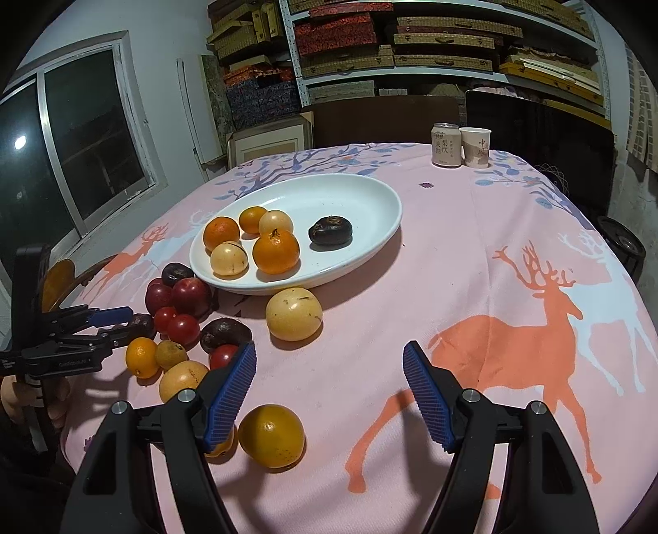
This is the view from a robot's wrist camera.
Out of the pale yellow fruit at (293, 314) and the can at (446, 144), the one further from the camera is the can.
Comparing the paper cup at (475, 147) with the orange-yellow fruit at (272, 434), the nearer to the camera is the orange-yellow fruit.
